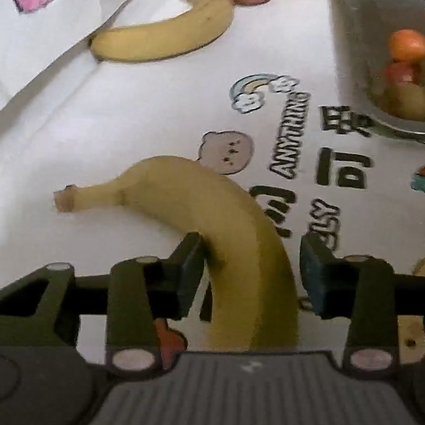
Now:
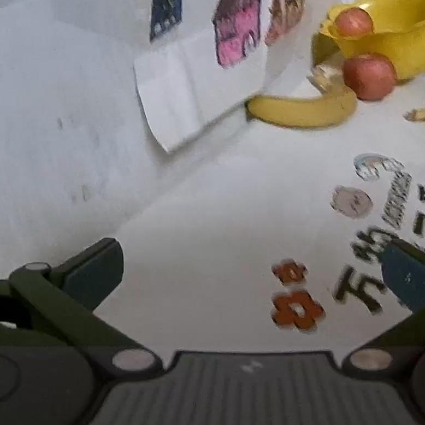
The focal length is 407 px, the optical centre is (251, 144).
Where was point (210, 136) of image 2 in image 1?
[42, 100]
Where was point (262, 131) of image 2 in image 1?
[112, 76]
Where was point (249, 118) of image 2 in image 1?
[98, 61]
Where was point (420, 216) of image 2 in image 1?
[325, 153]
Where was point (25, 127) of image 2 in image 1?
out of view
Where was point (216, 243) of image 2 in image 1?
[43, 259]
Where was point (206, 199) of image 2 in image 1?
[34, 192]
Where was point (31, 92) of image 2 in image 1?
out of view
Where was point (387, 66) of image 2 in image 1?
out of view
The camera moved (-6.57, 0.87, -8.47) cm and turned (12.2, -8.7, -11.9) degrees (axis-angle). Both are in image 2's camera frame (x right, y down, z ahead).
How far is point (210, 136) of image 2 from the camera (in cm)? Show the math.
In image 1: (42, 100)
Lens distortion: too large to triangulate
Depth by eye: about 35.4 cm
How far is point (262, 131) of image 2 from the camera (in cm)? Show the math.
In image 1: (112, 76)
Lens distortion: too large to triangulate
Depth by eye: about 40.0 cm
